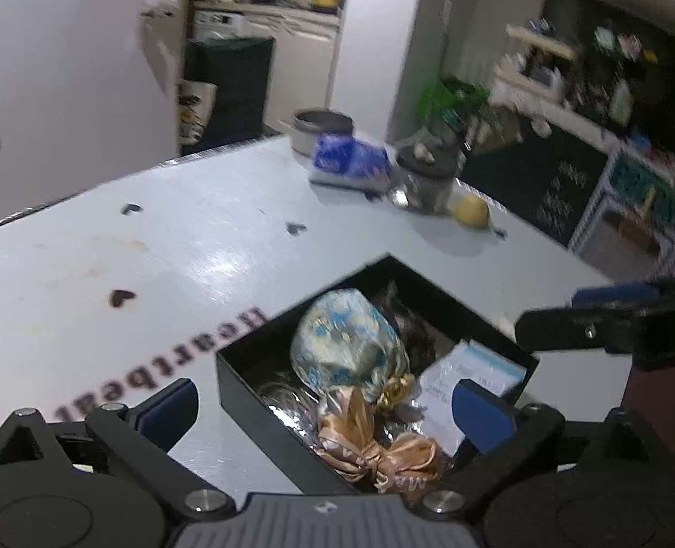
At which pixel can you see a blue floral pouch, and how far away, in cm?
(348, 347), 28.2 cm

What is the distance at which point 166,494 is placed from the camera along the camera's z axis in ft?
0.193

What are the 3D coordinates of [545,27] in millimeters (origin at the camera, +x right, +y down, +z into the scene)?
(861, -1018, 1264)

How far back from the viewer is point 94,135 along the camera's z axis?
38.16 inches

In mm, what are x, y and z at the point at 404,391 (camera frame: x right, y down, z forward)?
(47, 81, 266)

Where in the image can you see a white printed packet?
(472,376)

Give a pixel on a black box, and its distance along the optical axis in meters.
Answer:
(267, 382), 0.299 meters

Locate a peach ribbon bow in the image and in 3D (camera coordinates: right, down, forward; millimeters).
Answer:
[375, 452], at (24, 109, 229)

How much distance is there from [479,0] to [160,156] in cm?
183.4

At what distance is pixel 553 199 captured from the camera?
152.7cm

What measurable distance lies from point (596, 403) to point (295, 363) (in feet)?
1.108

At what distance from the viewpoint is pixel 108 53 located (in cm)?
86.0

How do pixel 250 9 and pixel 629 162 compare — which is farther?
pixel 250 9

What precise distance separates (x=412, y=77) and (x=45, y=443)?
80.10 inches

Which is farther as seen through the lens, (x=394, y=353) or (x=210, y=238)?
(x=210, y=238)

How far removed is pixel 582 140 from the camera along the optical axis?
1.340 m

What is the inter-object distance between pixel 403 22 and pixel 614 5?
1067 mm

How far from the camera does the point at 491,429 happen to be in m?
0.110

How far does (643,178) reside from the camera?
3.833 ft

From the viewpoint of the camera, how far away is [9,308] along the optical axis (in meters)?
0.322

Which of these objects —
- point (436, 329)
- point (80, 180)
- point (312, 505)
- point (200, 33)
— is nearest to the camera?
point (312, 505)
